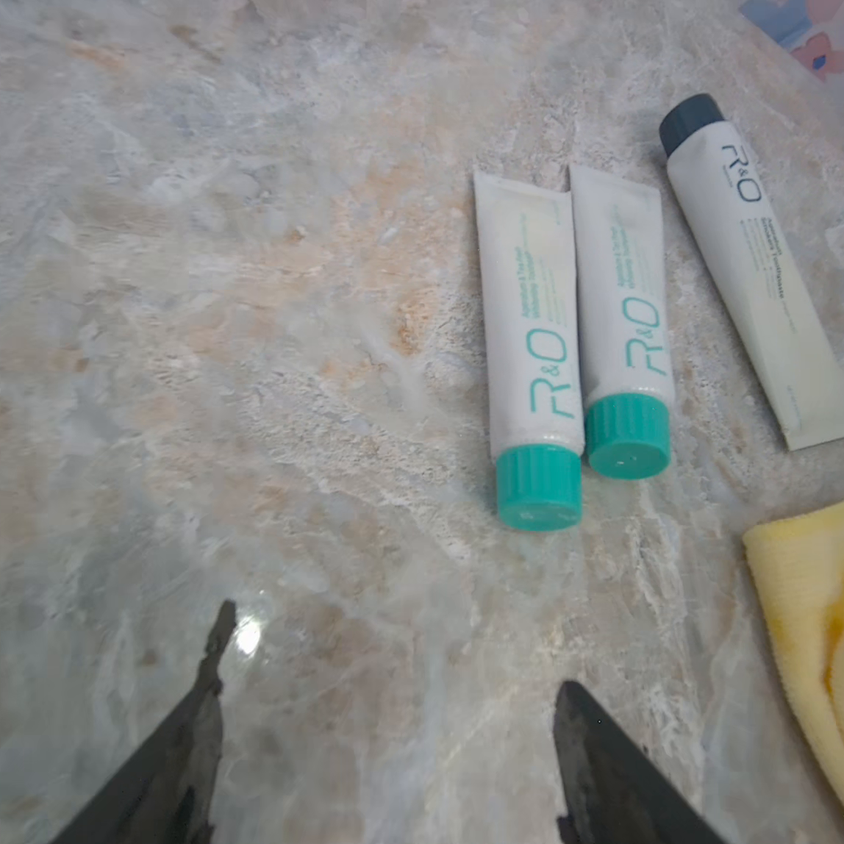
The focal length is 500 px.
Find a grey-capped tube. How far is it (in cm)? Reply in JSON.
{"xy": [756, 278], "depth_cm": 23.0}
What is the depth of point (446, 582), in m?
0.165
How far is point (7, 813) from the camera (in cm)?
12.4
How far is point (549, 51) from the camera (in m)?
0.292
